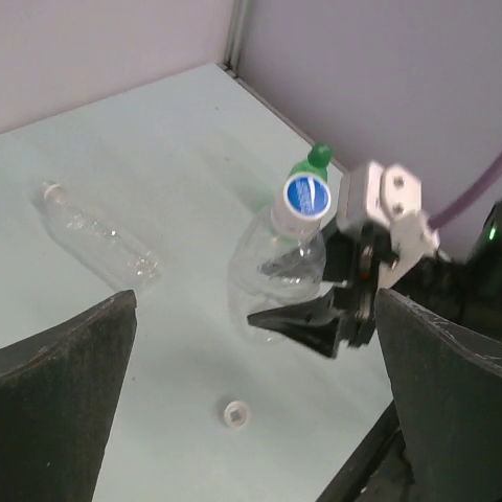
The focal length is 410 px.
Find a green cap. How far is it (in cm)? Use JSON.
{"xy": [317, 161], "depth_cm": 56.7}
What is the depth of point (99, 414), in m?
0.116
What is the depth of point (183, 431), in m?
0.477
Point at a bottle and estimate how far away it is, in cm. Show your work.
Location: (94, 240)
Opposite edges: (42, 197), (151, 285)
Apparent span = sqrt((151 - 42)^2 + (285 - 197)^2) = 140 px
Physical span: about 20.4 cm
Depth = focal length * physical span / apparent span = 410 * 20.4 / 140 = 59.7 cm
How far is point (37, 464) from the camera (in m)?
0.084
